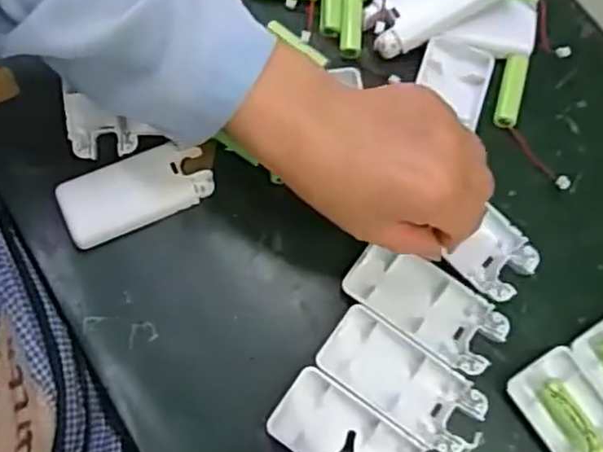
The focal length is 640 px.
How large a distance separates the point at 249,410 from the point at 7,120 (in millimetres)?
248

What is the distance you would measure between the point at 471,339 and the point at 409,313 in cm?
4.0

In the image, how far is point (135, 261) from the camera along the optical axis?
1.302 ft

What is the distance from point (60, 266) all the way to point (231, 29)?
0.180m

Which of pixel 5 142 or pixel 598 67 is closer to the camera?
pixel 5 142

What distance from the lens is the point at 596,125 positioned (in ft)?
1.470

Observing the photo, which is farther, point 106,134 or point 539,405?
point 106,134

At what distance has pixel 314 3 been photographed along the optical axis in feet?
1.502

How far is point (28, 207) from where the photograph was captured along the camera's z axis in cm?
39.9

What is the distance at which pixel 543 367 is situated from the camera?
38.4 centimetres

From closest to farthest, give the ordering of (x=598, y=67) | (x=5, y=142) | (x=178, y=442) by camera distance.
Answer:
(x=178, y=442) < (x=5, y=142) < (x=598, y=67)

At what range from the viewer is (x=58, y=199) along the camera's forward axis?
390 millimetres

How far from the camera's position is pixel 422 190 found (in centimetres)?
32.3

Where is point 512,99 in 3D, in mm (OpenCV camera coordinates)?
(138, -83, 437)

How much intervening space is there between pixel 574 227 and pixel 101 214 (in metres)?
0.300

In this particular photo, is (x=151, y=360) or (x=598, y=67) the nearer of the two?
(x=151, y=360)

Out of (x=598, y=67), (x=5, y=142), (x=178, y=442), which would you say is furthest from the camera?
(x=598, y=67)

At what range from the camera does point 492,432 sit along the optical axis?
0.379 m

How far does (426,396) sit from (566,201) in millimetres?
159

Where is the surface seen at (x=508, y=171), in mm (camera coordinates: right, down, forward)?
(134, -35, 432)

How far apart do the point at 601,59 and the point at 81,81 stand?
1.148 ft

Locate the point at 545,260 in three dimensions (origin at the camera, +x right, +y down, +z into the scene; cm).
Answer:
(15.4, 2.2, 41.9)

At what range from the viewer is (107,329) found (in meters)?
0.382
